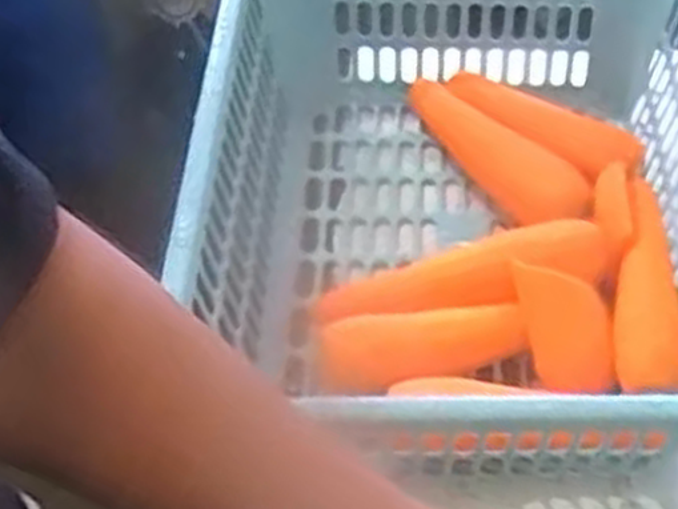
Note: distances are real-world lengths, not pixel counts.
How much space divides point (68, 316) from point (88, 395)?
0.030 metres

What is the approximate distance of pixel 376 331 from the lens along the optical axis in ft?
2.013

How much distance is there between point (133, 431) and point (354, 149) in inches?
15.30

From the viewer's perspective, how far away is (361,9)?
74.4 cm

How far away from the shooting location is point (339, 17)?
29.59 inches

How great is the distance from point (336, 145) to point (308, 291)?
12.7cm

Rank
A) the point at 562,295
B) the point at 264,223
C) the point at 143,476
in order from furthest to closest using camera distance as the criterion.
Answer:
1. the point at 264,223
2. the point at 562,295
3. the point at 143,476

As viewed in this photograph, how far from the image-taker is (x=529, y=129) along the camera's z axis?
0.716 metres

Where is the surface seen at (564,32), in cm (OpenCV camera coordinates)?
(16.6, -16.4, 74.8)

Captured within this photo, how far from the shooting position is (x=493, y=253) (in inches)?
24.87

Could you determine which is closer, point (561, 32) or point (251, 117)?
point (251, 117)

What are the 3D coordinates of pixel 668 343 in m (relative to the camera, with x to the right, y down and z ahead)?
(0.195, 0.053, 0.602)

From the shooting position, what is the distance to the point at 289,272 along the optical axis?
68.0cm

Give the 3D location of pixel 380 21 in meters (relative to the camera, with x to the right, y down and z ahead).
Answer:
(0.031, -0.169, 0.750)

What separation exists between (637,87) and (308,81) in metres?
0.245

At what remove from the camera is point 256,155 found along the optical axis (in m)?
0.669

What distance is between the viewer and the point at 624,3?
0.715 meters

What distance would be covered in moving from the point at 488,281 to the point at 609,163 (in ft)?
0.437

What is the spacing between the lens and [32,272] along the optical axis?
36.9 centimetres

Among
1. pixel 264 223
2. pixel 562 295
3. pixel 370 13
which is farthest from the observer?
pixel 370 13

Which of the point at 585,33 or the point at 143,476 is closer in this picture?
the point at 143,476

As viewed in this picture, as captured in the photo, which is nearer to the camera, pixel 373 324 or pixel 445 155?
pixel 373 324

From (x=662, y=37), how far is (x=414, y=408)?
37.6 cm
